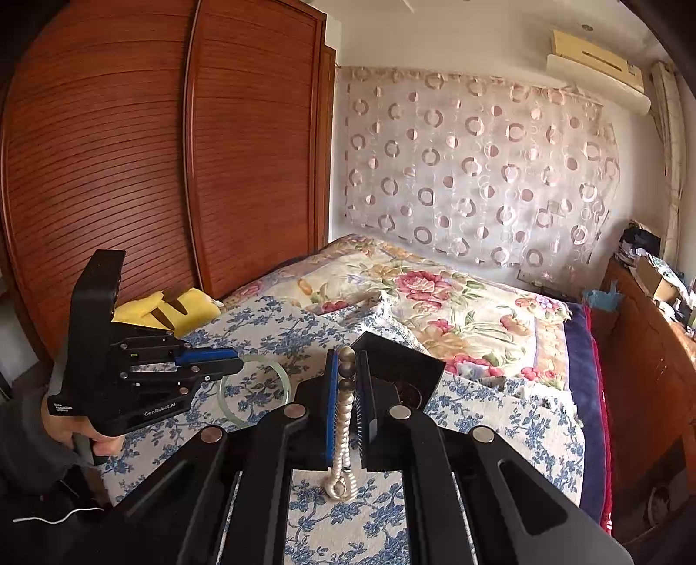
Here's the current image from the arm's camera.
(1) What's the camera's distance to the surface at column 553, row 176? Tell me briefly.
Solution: About 133.9 centimetres from the camera.
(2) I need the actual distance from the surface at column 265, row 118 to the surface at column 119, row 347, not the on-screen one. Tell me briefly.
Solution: Somewhere around 110.7 centimetres.
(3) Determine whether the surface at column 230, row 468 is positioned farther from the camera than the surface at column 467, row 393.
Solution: No.
